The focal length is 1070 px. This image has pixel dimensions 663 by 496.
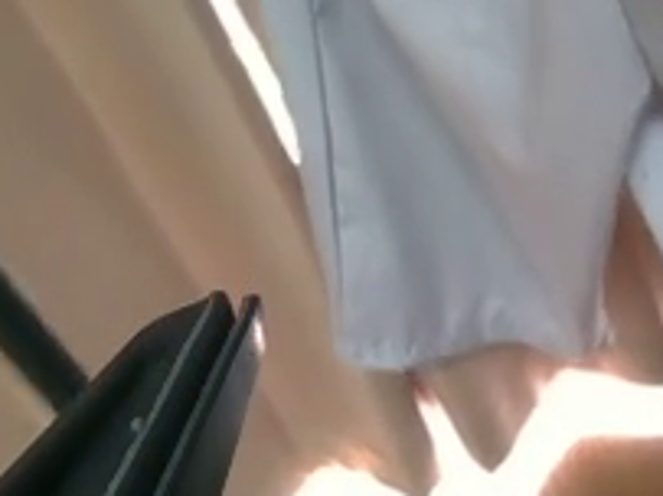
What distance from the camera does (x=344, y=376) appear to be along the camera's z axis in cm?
92.8

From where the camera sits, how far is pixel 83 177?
76.9 centimetres

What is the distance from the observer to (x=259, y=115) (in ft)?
2.517

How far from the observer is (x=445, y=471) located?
1.012m

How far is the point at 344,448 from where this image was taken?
974 mm

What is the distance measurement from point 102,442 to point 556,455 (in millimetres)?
853

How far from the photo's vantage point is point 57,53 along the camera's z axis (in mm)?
716

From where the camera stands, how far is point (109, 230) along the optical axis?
0.798 m

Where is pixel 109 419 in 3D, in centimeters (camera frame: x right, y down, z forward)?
(-3.8, 3.0, 19.6)

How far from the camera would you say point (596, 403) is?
38.91 inches

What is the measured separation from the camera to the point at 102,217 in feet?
2.589

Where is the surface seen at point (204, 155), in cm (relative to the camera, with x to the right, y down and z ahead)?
(-8.2, -6.2, 78.0)

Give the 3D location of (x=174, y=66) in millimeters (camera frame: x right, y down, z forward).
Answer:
(-95, -115, 739)
